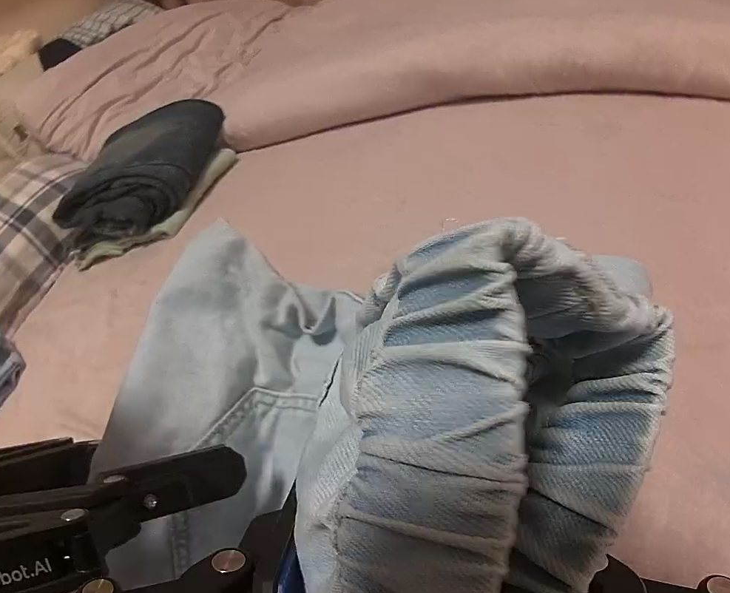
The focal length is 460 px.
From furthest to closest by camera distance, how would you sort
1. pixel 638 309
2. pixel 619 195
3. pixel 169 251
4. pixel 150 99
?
pixel 150 99
pixel 169 251
pixel 619 195
pixel 638 309

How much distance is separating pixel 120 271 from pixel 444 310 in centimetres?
57.0

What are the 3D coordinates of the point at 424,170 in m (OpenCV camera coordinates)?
(0.053, -0.116, 0.405)

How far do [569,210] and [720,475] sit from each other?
0.686ft

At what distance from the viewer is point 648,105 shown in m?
0.37

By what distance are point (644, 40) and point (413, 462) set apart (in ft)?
1.66

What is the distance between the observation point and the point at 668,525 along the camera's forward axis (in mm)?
129

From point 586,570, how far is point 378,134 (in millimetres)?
507

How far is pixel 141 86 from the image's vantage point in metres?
0.84

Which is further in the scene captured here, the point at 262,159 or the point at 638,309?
the point at 262,159

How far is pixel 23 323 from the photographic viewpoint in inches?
22.82

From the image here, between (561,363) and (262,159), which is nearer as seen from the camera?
(561,363)

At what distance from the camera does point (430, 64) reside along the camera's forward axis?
476 mm

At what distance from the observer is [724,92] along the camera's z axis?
1.081 feet

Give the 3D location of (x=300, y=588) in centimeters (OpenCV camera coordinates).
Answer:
(-1.4, 5.7, 7.6)

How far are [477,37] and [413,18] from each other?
0.30 metres

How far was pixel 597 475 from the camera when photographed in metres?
0.06

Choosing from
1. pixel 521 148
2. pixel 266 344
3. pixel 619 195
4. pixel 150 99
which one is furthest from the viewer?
pixel 150 99

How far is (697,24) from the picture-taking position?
329 millimetres

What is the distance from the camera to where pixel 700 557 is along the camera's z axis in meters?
0.11

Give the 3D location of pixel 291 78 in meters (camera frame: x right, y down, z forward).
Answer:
(-0.107, -0.306, 0.586)

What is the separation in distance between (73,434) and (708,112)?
654mm

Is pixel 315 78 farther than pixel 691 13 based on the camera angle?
Yes
